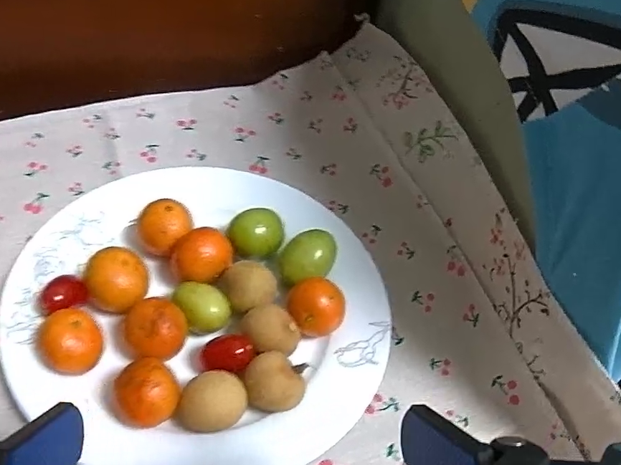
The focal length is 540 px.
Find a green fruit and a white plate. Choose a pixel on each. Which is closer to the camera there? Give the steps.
Green fruit: pixel (310, 253), depth ≈ 27.9 cm
White plate: pixel (167, 458), depth ≈ 22.6 cm
Depths: 22.6 < 27.9
Answer: white plate
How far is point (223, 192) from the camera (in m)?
0.33
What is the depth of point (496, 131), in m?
0.25
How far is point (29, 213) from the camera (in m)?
0.32
